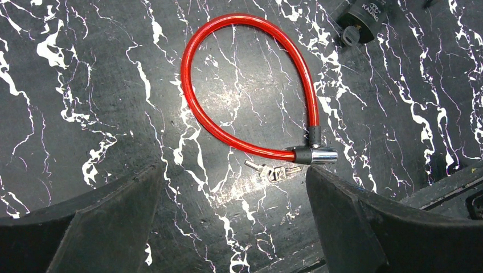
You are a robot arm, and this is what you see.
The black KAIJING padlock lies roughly 31.2 centimetres from the fingertips.
